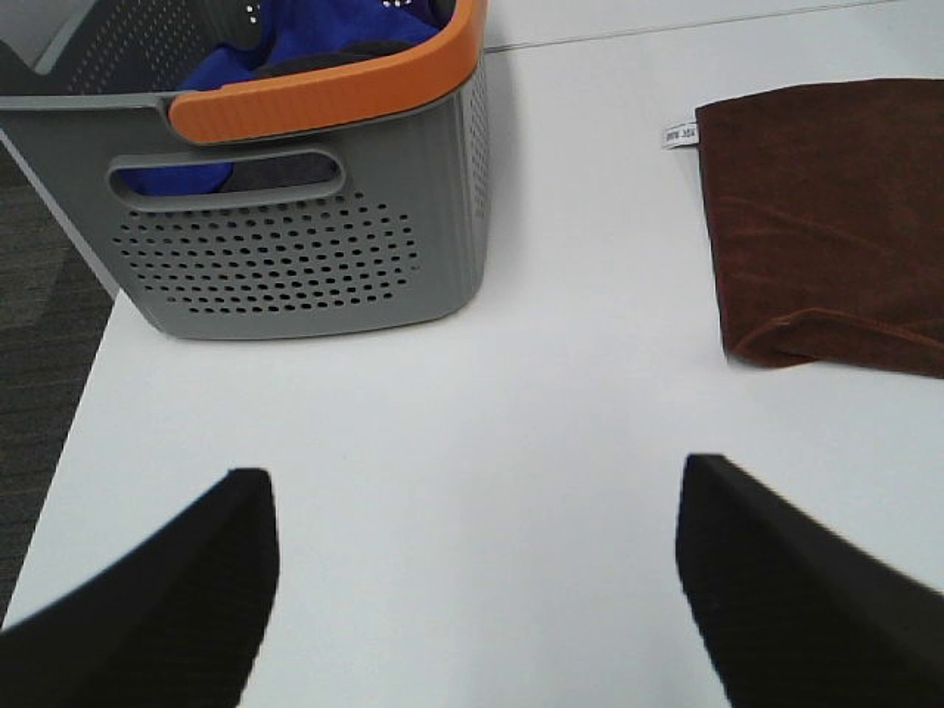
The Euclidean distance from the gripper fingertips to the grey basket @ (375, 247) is 12 inches.
